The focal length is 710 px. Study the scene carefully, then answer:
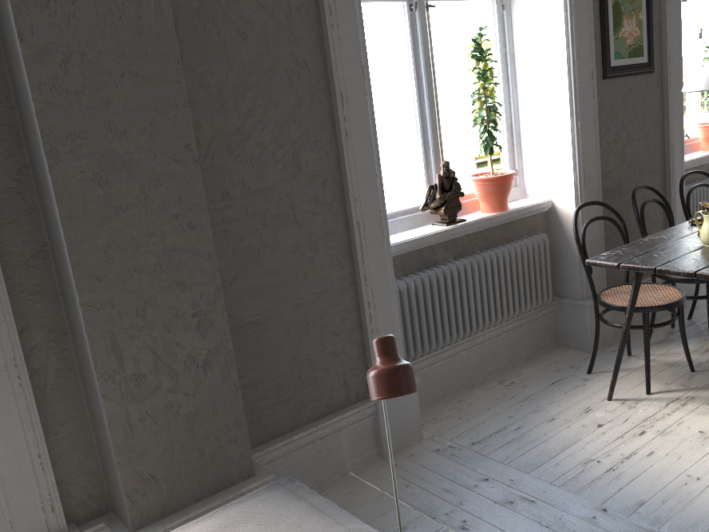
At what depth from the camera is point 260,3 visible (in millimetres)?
2671

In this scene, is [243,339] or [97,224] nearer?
[97,224]

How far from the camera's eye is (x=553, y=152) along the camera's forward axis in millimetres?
3960

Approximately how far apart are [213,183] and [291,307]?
60 centimetres

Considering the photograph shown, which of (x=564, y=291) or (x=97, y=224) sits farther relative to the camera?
(x=564, y=291)

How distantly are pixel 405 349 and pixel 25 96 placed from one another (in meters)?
2.04

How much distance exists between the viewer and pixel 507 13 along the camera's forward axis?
396cm

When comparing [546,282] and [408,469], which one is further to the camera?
[546,282]

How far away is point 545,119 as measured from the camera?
395 centimetres

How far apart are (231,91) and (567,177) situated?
2094mm

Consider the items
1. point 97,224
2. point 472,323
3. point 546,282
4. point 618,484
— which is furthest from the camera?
point 546,282

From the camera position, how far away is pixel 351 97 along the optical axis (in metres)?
2.92

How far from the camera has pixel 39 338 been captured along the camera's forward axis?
2.35m

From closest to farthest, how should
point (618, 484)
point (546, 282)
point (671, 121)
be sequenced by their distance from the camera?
point (618, 484)
point (546, 282)
point (671, 121)

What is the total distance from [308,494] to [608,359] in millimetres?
2384

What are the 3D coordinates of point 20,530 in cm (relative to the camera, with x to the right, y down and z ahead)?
(-108, 85, 235)

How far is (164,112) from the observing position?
230 centimetres

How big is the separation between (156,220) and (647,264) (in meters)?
2.10

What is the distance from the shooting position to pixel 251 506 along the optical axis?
2093 mm

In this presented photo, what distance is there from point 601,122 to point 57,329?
306 centimetres

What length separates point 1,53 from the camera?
7.20 feet

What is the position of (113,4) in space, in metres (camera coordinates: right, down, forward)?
(-0.72, -0.79, 2.17)

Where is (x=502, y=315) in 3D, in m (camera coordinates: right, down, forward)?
(0.82, 0.27, 3.85)
